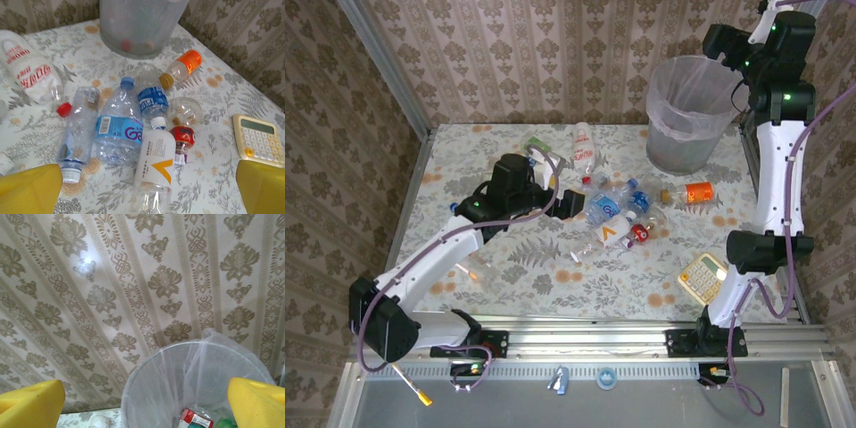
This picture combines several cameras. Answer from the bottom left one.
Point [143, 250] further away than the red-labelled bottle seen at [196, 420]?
no

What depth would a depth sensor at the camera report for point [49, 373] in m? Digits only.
0.553

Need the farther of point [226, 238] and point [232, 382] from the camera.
point [226, 238]

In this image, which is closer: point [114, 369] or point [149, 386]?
point [149, 386]

